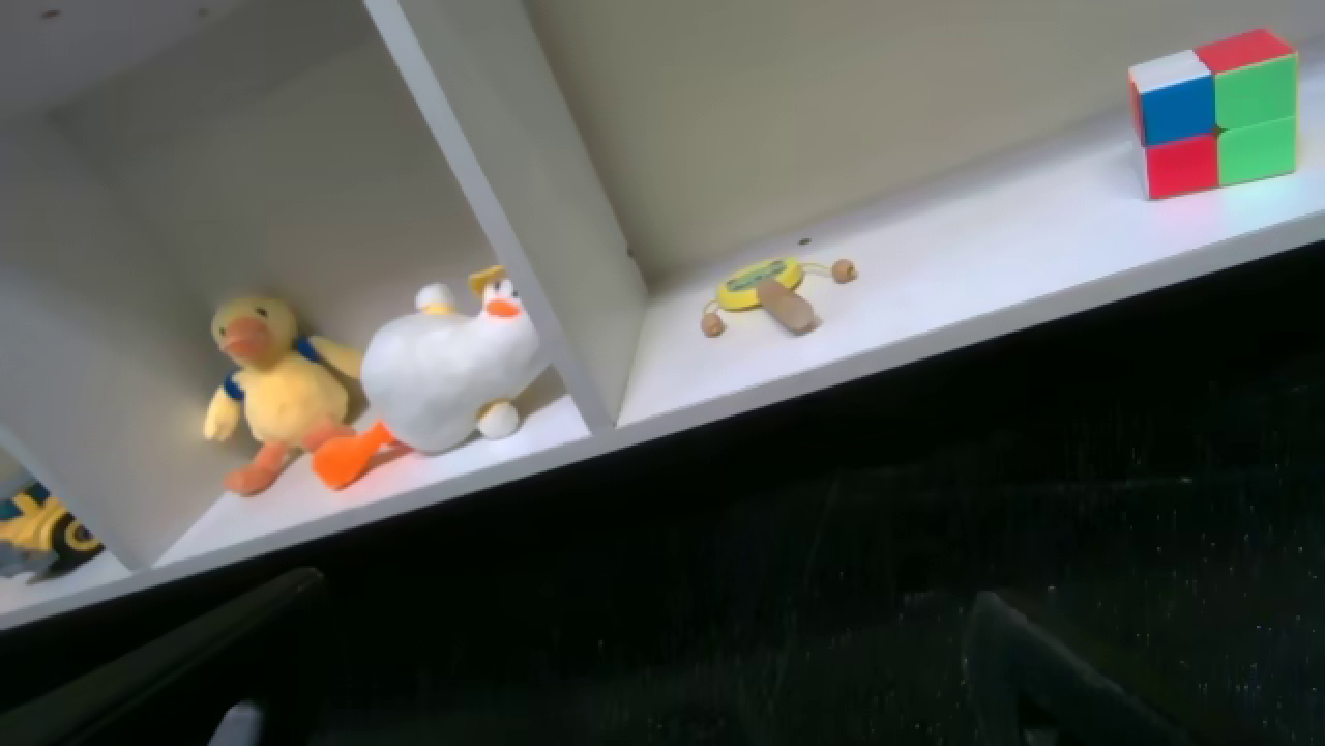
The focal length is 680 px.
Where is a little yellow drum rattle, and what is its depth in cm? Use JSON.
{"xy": [760, 287], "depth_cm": 37.9}
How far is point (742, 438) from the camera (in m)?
0.433
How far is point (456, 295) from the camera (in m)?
0.395
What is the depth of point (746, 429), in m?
0.437
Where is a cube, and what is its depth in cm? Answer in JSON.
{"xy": [1257, 148], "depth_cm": 28.0}
